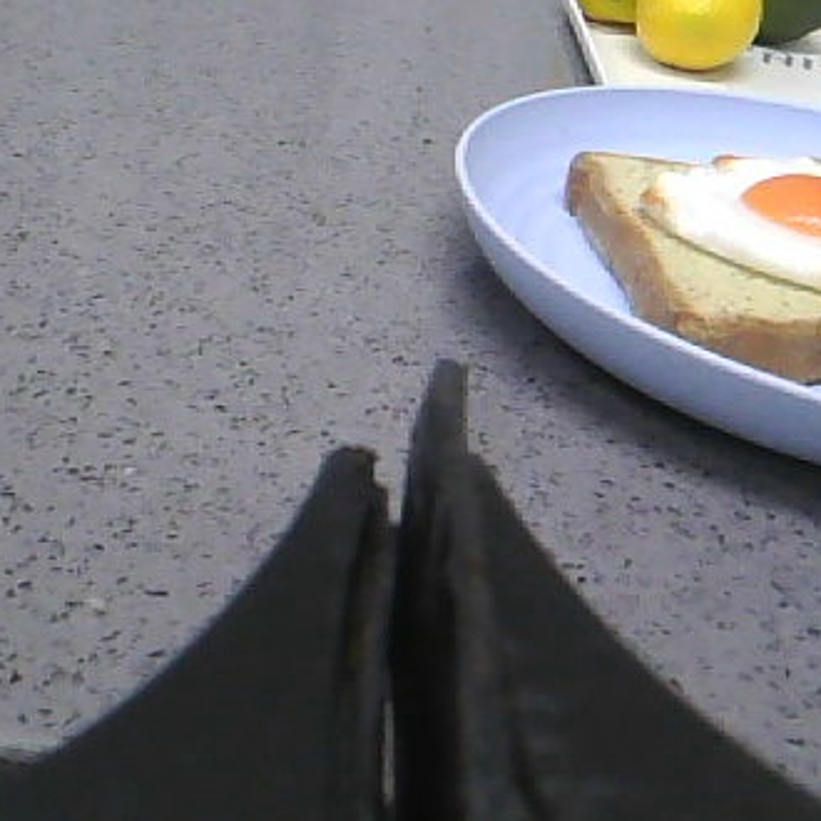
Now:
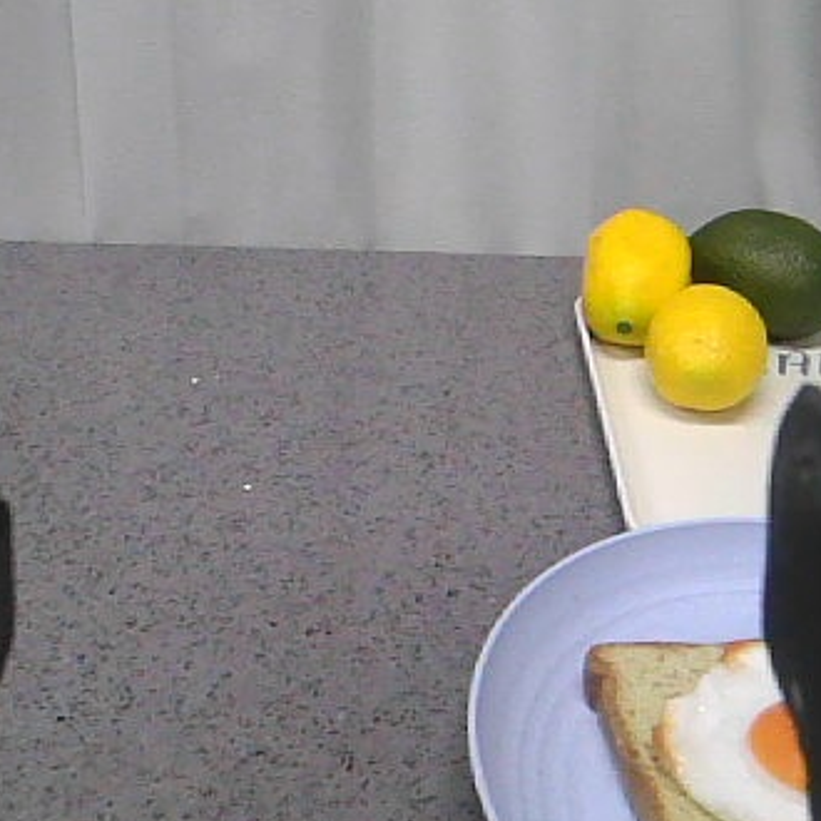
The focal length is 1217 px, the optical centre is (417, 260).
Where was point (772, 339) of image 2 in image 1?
[756, 42]
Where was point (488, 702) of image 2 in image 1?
[473, 167]
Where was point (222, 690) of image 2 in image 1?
[189, 163]
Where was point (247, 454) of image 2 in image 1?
[220, 35]
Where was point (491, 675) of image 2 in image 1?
[478, 144]
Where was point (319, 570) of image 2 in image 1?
[293, 111]
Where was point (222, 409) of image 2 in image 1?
[194, 6]
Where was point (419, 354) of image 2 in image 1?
[400, 4]
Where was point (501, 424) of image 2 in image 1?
[482, 55]
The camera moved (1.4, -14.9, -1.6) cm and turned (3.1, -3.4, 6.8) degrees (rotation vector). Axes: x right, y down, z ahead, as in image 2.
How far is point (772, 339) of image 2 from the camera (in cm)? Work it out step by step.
Match in image 1: (756, 42)
Lens distortion: small
Corrected for the turn = (756, 42) rotated by (-3.1, 3.4, -6.8) degrees = (807, 63)
Shift in y = 63 − 339 = -276 px
Pixels from centre = 63 − 260 = -197 px
Depth = (focal length × move down − pixels from centre × move ahead) ÷ shift = (1217 × (-14.9) − (-197) × (-1.6)) ÷ (-276) = (-18133.3 − 315.2) ÷ (-276) = -18448.5 ÷ (-276) = 66.8 cm
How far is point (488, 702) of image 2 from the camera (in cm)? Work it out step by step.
Match in image 1: (473, 167)
Lens distortion: small
Corrected for the turn = (473, 167) rotated by (-3.1, 3.4, -6.8) degrees = (538, 222)
Shift in y = 222 − 702 = -480 px
Pixels from centre = 222 − 260 = -38 px
Depth = (focal length × move down − pixels from centre × move ahead) ÷ shift = (1217 × (-14.9) − (-38) × (-1.6)) ÷ (-480) = (-18133.3 − 60.8) ÷ (-480) = -18194.1 ÷ (-480) = 37.9 cm
